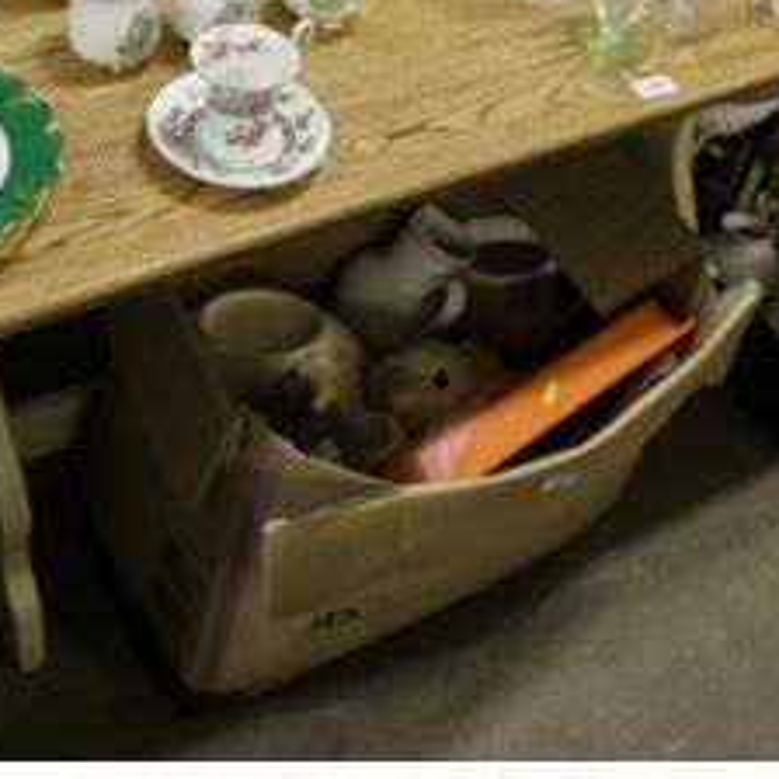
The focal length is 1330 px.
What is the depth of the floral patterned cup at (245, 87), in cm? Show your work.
Edges: (245, 22), (245, 170)
Actual size ≈ 11.7 cm
Size in pixels = 170 - 22 = 148 px
Depth = focal length * actual size / size in pixels = 1330 * 11.7 / 148 = 105.1 cm
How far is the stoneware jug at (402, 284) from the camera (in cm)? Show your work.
Edges: (352, 330), (470, 238)
Actual size ≈ 17.4 cm
Size in pixels = sqrt((470 - 352)^2 + (330 - 238)^2) = 150 px
Depth = focal length * actual size / size in pixels = 1330 * 17.4 / 150 = 154.3 cm
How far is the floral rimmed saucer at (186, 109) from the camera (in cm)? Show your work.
Edges: (144, 126), (332, 143)
Actual size ≈ 15.2 cm
Size in pixels = sqrt((332 - 144)^2 + (143 - 126)^2) = 189 px
Depth = focal length * actual size / size in pixels = 1330 * 15.2 / 189 = 107.0 cm
